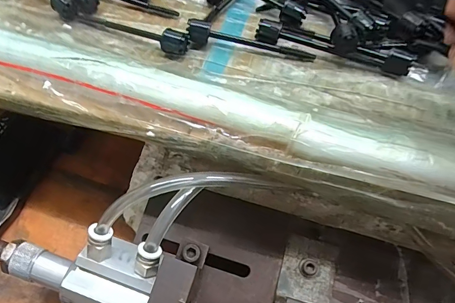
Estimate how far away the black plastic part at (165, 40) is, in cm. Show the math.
Opposite edges: (80, 17), (188, 50)
Real size ≈ 7.9 cm
Size in the image = √((188 − 80)² + (50 − 17)²) = 113 px
Focal length ≈ 360 px
Depth = focal length × real size / size in the image = 360 × 7.9 / 113 = 25.2 cm
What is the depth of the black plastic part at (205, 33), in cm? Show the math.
Opposite edges: (187, 24), (312, 61)
Real size ≈ 8.8 cm
Size in the image = √((312 − 187)² + (61 − 24)²) = 130 px
Depth = focal length × real size / size in the image = 360 × 8.8 / 130 = 24.4 cm
